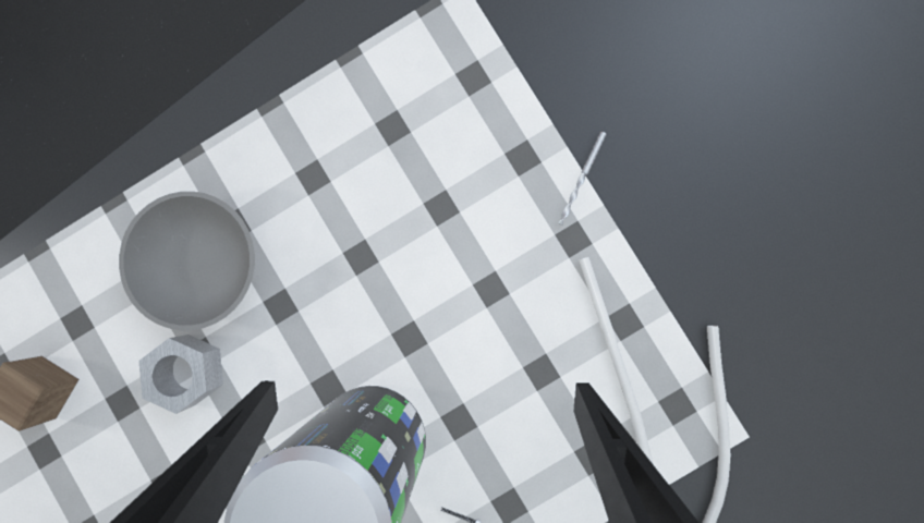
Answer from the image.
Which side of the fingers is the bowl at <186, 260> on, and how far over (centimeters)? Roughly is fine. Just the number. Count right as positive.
-16
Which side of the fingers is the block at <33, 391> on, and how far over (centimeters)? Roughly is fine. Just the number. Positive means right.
-24
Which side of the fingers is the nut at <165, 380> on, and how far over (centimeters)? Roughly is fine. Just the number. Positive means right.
-17
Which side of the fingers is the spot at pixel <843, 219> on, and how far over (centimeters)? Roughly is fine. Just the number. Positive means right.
24
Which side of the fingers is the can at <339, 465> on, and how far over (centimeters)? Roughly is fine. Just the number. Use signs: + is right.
-4
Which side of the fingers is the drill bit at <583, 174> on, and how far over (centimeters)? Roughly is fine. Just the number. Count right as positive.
8
